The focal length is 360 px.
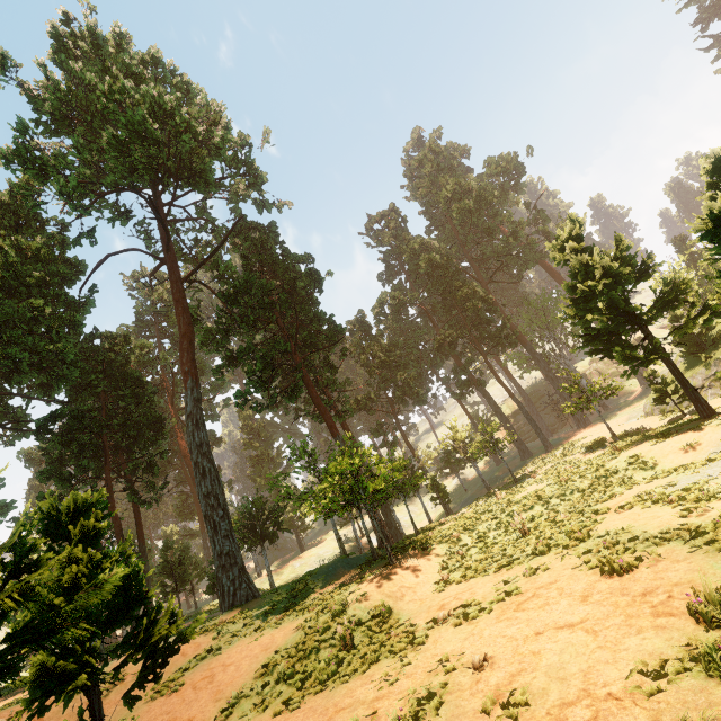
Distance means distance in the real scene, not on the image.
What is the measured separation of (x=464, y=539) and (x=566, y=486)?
509cm

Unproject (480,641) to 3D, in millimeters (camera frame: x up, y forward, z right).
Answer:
(-5924, 7598, 2529)

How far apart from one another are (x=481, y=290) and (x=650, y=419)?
19.8m

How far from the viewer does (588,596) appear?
740cm

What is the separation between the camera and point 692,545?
745 cm

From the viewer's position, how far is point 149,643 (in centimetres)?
684

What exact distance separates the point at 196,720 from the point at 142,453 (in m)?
24.2

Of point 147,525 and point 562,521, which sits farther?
point 147,525

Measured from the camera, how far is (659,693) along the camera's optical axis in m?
4.48

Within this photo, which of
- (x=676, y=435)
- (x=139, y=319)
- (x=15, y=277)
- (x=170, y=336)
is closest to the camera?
(x=676, y=435)

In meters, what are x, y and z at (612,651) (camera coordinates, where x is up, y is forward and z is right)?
(-4.50, 5.57, 3.89)

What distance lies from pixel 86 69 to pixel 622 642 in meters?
45.2

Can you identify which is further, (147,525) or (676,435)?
(147,525)

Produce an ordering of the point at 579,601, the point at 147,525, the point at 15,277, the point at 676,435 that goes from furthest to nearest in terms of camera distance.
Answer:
the point at 147,525 → the point at 15,277 → the point at 676,435 → the point at 579,601

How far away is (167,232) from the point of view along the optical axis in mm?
27703

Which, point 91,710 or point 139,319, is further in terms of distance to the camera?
point 139,319

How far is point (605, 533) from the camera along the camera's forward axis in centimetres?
1002

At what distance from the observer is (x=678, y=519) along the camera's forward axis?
348 inches

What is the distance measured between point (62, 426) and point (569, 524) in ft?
114

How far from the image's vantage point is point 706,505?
892 cm

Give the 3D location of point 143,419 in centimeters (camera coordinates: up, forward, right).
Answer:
(-470, 2862, -1722)

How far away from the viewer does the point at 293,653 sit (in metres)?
11.0

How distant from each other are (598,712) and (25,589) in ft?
21.9
